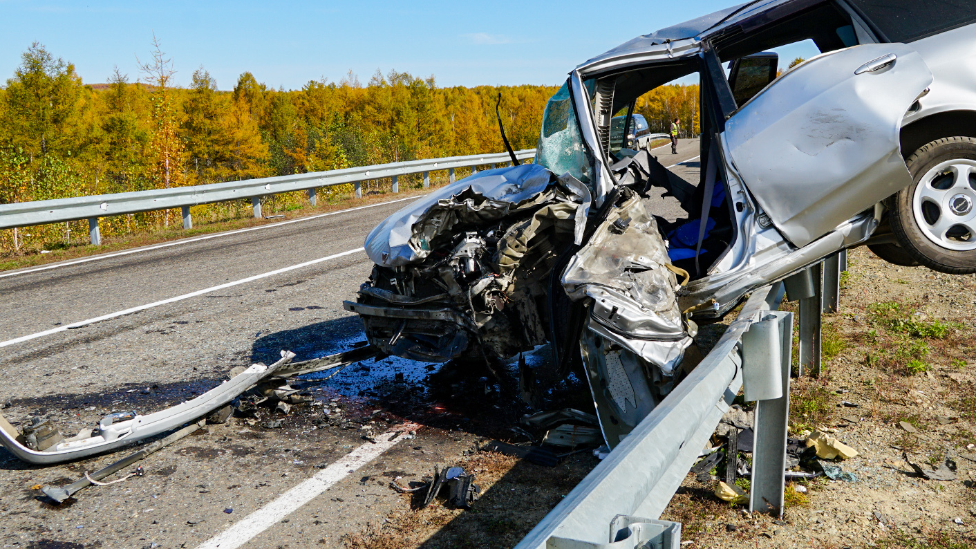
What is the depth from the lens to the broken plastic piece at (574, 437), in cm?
396.9
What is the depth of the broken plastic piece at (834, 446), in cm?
360.9
